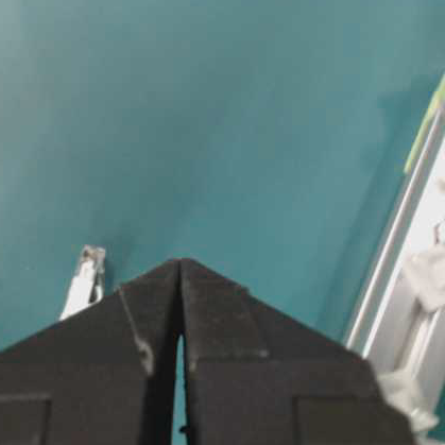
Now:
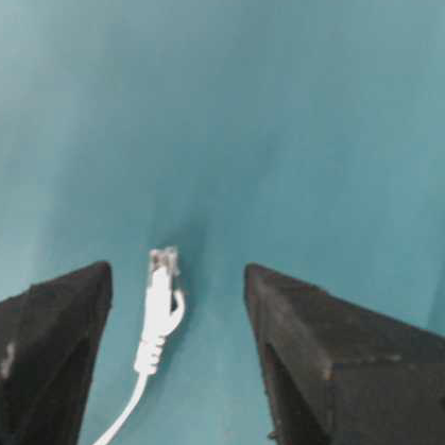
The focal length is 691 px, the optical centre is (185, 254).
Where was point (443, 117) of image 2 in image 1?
[336, 200]
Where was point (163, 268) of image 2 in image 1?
[90, 262]
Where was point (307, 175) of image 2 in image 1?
[223, 219]
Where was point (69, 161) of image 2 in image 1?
[33, 164]
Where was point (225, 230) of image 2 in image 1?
[149, 247]
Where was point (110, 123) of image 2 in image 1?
[74, 143]
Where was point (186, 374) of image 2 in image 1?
hidden
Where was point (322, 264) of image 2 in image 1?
hidden
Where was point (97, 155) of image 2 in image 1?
[57, 164]
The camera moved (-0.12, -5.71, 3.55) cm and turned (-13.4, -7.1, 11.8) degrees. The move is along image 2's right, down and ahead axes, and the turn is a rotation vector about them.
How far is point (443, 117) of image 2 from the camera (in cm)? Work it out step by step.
Match in image 1: (336, 200)
Lens distortion: small
With the camera's turn undone = (336, 200) rotated by (13.4, 7.1, -11.8) degrees = (406, -16)
Parallax in y = -16 − 117 = -133 px
Pixels from centre = -16 − 254 = -270 px
Depth = (focal length × move down − pixels from centre × move ahead) / parallax = (691 × (-5.71) − (-270) × 3.55) / (-133) = (-3945.61 − (-958.5)) / (-133) = -2987.11 / (-133) = 22.5 cm
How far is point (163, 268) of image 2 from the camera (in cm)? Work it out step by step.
Match in image 1: (90, 262)
Lens distortion: small
With the camera's turn undone = (90, 262) rotated by (13.4, 7.1, -11.8) degrees = (162, 110)
Parallax in y = 110 − 268 = -158 px
Pixels from centre = 110 − 254 = -144 px
Depth = (focal length × move down − pixels from centre × move ahead) / parallax = (691 × (-5.71) − (-144) × 3.55) / (-158) = (-3945.61 − (-511.2)) / (-158) = -3434.41 / (-158) = 21.7 cm
